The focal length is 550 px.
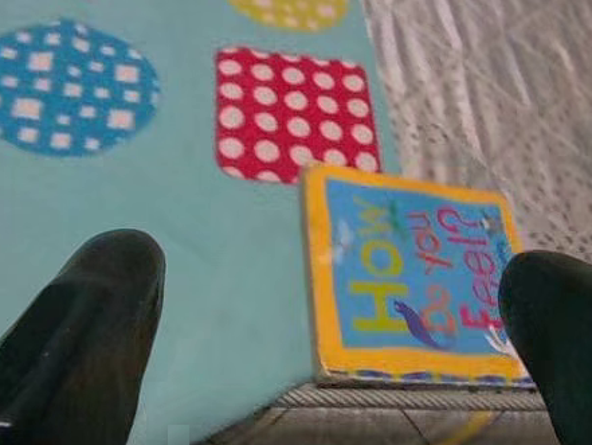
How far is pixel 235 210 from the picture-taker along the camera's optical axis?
0.392 m

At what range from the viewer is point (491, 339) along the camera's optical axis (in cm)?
38.8

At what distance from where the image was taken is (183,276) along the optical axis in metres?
0.352

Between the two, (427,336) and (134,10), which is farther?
(134,10)

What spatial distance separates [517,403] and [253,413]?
18.4 centimetres

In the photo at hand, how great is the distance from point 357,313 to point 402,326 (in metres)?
0.032

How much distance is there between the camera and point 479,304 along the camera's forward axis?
40.2 cm

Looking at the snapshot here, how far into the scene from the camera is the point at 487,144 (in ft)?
1.673

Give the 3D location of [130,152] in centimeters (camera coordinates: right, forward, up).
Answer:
(-11.9, 39.7, 5.0)

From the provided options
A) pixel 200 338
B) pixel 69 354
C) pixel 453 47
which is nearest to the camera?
pixel 69 354

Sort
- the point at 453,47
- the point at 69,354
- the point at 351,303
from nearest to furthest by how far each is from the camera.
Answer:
the point at 69,354, the point at 351,303, the point at 453,47

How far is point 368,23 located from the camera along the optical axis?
559 mm

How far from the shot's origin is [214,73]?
0.462 meters

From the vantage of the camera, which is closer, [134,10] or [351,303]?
[351,303]

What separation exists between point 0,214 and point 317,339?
215 millimetres

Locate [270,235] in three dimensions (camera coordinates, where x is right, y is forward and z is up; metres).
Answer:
(-0.018, 0.384, -0.010)

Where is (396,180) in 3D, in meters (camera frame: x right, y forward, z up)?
(0.082, 0.445, 0.033)

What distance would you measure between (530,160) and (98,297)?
0.510 metres

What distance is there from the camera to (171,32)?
0.476m

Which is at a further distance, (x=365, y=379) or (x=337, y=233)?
(x=337, y=233)

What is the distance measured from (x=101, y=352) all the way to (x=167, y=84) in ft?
1.318

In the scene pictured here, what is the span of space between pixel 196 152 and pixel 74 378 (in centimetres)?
35.9

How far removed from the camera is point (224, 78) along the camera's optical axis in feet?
1.511
